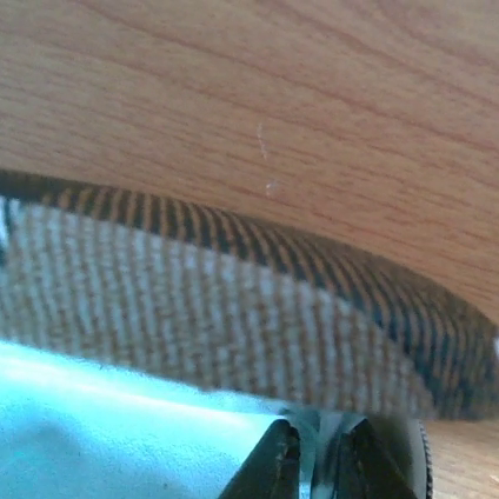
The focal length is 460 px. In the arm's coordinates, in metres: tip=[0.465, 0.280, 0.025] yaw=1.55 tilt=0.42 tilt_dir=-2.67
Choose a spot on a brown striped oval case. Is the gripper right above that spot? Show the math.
Brown striped oval case: at (332, 350)
Spot straight below the gripper: (322, 437)
Offset right in the image ≈ 0.005 m
Offset up in the image ≈ 0.023 m
Image right, in the arm's axes = (cos(yaw), sin(yaw)) = (cos(1.55), sin(1.55)) = (0.021, 1.000)
Image up, in the arm's axes = (-sin(yaw), cos(yaw)) = (-1.000, 0.021)
Move = offset right × image right + offset up × image up = 0.005 × (0.021, 1.000) + 0.023 × (-1.000, 0.021) = (-0.023, 0.005) m
Target = tip + move = (0.465, 0.280) + (-0.023, 0.005) = (0.442, 0.285) m
Distance to move = √((-0.023)² + 0.005²) = 0.024 m
Lined up (within 0.02 m)? 0.024 ≥ 0.02, so no
